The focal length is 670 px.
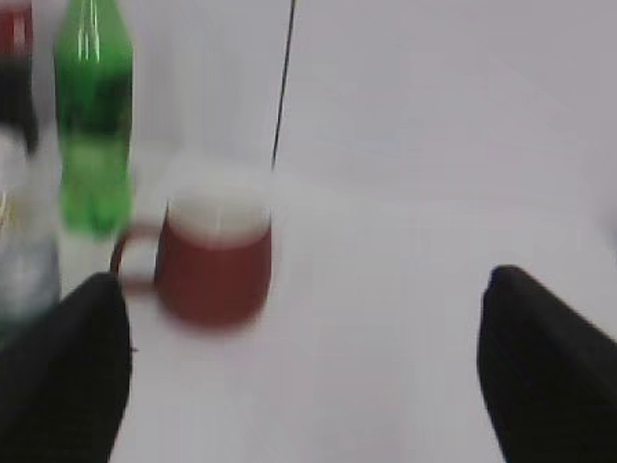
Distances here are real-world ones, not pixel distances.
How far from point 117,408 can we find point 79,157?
0.47 meters

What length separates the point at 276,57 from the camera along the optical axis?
2.209ft

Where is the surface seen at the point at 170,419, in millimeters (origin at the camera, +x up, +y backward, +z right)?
(-121, -451, -89)

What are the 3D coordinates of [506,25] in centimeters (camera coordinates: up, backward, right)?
(19.8, -63.9, 19.0)

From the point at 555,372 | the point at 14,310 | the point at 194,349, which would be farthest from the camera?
the point at 194,349

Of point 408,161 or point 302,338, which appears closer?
point 302,338

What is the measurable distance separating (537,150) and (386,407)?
35.6 cm

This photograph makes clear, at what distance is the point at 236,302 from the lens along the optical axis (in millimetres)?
502

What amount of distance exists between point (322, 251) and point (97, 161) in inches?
8.44

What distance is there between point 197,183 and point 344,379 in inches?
11.66

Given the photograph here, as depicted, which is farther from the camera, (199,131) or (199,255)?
(199,131)

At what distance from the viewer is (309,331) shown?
0.54 m

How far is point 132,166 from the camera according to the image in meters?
0.72

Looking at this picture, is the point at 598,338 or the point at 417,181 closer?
the point at 598,338

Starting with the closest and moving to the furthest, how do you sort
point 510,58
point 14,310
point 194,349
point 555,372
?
point 555,372
point 14,310
point 194,349
point 510,58

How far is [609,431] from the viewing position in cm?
7.7

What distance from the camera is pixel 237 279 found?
49.0 cm

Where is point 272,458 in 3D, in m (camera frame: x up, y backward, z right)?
(-0.141, -0.437, -0.023)

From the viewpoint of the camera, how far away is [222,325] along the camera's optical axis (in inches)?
20.23

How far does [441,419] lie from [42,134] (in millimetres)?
516

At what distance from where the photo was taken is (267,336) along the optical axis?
0.53 meters

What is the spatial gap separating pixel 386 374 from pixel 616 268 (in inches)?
11.92

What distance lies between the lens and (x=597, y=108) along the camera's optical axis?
0.68 meters
